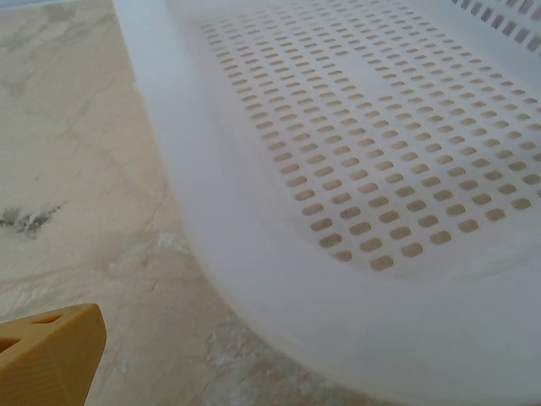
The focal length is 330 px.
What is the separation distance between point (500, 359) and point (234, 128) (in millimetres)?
176

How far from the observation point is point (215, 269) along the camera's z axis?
0.153 m

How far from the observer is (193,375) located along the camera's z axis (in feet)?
0.430

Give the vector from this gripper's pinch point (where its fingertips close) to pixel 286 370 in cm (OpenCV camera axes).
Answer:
(0.7, 3.3, 3.7)

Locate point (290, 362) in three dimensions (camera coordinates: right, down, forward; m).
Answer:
(0.009, 0.065, 0.133)

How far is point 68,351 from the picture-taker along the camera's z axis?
8.0 cm

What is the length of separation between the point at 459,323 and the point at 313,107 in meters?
0.164

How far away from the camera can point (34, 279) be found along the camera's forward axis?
0.518ft

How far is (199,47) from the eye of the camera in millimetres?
266

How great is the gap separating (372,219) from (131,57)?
222 mm

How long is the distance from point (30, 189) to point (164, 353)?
5.10 inches

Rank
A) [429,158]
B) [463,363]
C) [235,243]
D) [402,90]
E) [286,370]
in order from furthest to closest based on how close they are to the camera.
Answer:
[402,90] → [429,158] → [235,243] → [286,370] → [463,363]

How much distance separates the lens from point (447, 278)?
0.150 meters

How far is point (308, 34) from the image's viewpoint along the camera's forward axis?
0.892 ft

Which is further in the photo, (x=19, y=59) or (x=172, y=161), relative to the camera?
(x=19, y=59)

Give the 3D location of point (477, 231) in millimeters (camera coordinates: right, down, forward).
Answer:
(102, 15, 162)

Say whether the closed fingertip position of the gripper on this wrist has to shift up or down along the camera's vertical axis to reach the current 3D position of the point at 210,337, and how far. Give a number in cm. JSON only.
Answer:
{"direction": "down", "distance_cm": 2.3}

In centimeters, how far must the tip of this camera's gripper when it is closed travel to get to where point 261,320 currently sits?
4.8

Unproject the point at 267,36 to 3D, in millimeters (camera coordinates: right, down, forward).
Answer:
(-1, -135, 273)

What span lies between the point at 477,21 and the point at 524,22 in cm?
3.4

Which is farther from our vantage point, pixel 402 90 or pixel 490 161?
pixel 402 90

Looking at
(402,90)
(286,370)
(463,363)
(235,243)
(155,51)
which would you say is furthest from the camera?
(155,51)

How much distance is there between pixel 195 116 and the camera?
0.714ft

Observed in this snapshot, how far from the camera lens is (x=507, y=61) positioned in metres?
0.225

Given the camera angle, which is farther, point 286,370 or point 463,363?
point 286,370

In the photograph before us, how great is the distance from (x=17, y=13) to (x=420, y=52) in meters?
0.369

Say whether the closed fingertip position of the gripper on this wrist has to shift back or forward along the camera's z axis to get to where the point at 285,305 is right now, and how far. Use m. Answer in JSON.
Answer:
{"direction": "forward", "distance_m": 0.047}
